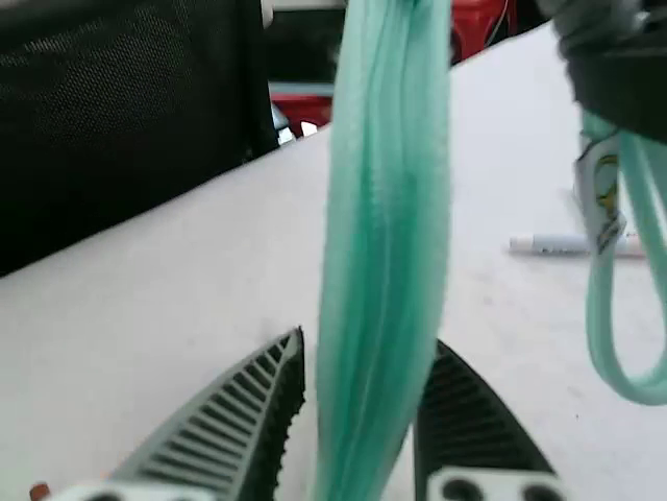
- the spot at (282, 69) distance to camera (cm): 136.7
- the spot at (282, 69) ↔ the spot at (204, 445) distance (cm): 140.4
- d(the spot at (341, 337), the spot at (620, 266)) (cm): 27.6
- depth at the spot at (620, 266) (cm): 30.9
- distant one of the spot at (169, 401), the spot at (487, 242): spot at (487, 242)
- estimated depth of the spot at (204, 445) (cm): 8.8
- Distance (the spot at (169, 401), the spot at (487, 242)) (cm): 24.0
